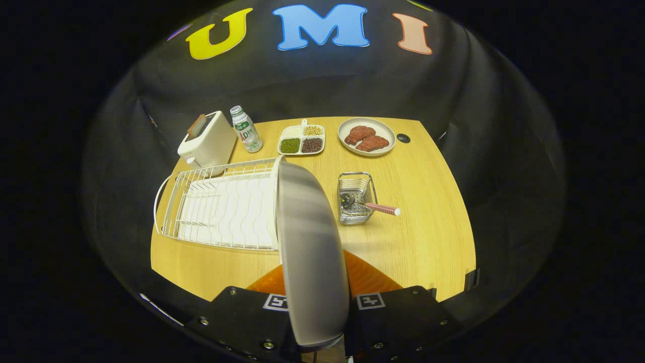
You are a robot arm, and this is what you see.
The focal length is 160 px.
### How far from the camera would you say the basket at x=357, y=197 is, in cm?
Approx. 41.1 centimetres.

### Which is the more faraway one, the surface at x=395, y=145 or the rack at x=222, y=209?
The surface at x=395, y=145.

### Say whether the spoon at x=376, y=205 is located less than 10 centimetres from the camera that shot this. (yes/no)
No.

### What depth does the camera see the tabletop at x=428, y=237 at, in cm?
Approx. 35.3 centimetres.

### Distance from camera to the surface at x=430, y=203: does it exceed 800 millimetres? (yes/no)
No.

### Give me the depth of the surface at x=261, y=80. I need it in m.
Approx. 0.495 metres.

